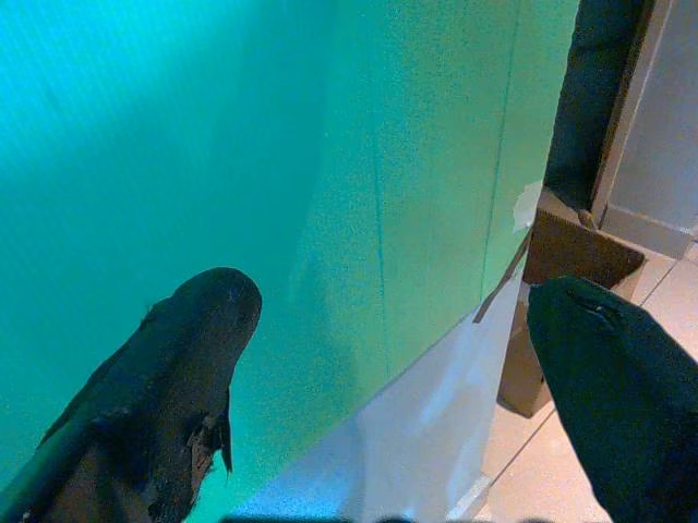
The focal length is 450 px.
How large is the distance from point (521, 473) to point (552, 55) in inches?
29.48

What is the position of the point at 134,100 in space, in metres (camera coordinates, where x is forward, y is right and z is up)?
(0.138, -0.068, 0.050)

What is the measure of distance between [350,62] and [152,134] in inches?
3.59

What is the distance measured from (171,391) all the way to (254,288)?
0.04 metres

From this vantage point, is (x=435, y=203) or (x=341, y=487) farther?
(x=341, y=487)

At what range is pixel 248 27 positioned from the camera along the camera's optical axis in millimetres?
154

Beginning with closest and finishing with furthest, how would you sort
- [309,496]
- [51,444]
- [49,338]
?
[51,444] < [49,338] < [309,496]

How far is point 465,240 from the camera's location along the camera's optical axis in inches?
13.20

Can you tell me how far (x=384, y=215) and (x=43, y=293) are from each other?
0.16 meters

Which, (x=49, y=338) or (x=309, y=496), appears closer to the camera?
(x=49, y=338)

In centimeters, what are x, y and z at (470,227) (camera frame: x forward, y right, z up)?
(33.4, 8.8, 2.6)

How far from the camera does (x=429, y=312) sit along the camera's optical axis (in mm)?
344

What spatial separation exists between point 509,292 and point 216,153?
372mm

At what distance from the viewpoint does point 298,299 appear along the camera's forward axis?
229 mm

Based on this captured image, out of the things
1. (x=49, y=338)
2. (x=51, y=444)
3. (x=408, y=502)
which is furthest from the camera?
(x=408, y=502)

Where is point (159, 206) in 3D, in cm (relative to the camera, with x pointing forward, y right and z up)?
(15.7, -6.8, 2.0)

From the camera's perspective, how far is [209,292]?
0.08 metres

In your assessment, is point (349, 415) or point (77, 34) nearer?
point (77, 34)

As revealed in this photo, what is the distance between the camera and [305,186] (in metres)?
0.20

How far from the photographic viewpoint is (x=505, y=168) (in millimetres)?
335

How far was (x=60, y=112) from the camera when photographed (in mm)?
126

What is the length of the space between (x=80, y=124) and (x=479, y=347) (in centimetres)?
41.9

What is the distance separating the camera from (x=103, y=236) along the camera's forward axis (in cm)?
14.7
